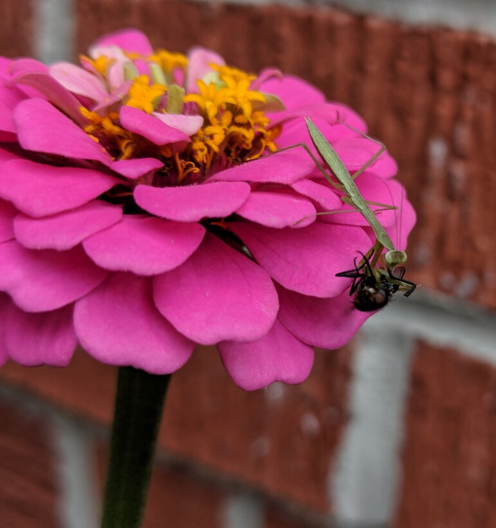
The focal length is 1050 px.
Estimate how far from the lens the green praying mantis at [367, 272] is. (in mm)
It's roughly 184 mm from the lens.
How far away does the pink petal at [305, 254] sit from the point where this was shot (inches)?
Roughly 7.0 in.
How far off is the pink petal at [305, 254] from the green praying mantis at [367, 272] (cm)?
About 1.3 cm.
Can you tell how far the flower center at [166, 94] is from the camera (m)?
Estimated at 0.203 m.
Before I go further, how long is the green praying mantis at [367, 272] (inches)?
Maybe 1.4 in.
